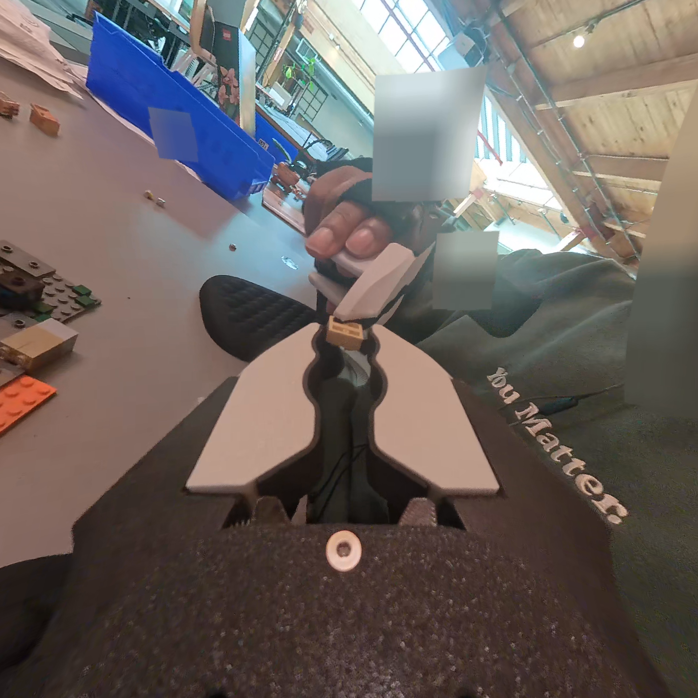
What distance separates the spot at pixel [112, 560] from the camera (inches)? Approximately 2.0 in.
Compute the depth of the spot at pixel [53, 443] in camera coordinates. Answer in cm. Approximately 15.0 cm.
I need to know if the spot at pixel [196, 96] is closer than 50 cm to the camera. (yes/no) No.
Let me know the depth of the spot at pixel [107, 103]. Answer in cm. Approximately 49.4 cm.
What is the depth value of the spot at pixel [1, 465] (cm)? Approximately 13.3 cm.
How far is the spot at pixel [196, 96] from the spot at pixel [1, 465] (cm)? Approximately 81.4 cm.
